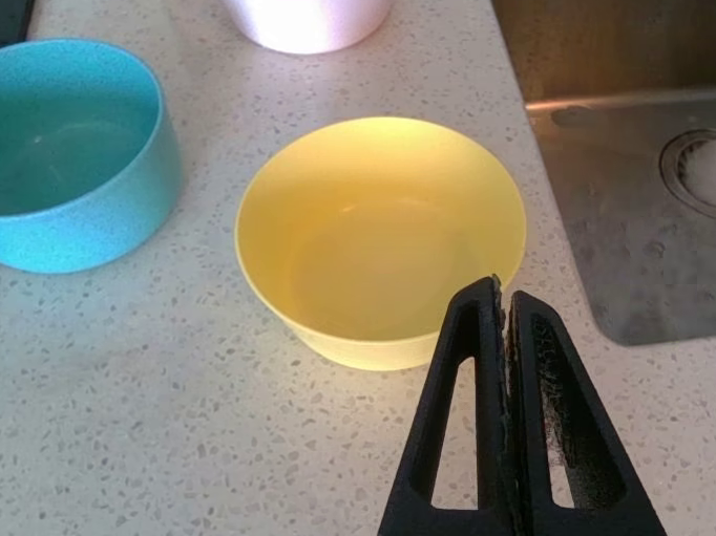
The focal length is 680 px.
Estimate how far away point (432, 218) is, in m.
0.334
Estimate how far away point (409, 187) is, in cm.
33.7
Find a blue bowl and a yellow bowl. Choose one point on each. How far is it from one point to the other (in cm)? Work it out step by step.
Blue bowl: at (39, 153), depth ≈ 35.7 cm
Yellow bowl: at (382, 236), depth ≈ 33.2 cm
Difference across the image ≈ 18.9 cm
Depth difference = 35.7 - 33.2 = 2.5 cm
Distance = sqrt(difference across the image^2 + depth difference^2) = sqrt(18.9^2 + 2.5^2) = 19.1 cm
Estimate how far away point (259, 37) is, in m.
0.396
